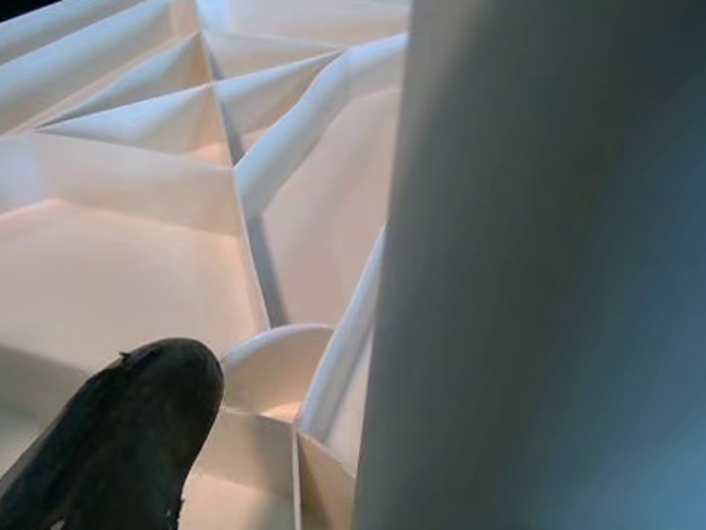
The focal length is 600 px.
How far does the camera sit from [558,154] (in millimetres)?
71

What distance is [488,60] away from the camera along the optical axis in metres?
0.08

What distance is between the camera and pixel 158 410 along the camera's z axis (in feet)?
0.26

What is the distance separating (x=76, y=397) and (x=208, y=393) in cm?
2.3

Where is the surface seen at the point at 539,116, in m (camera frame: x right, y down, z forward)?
(0.022, -0.018, 0.072)

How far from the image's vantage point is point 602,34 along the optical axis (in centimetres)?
6.6

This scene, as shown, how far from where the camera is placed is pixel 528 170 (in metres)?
0.07

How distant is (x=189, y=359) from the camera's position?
9.3 centimetres

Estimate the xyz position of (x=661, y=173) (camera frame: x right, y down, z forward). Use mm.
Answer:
(34, -10, 65)

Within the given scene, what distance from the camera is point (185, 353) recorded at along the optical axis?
94 mm

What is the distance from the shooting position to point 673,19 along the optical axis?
0.06 metres

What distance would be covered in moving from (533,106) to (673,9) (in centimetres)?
1.7

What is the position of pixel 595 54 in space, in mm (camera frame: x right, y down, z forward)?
(27, -23, 66)

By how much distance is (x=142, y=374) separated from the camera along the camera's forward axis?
0.266ft
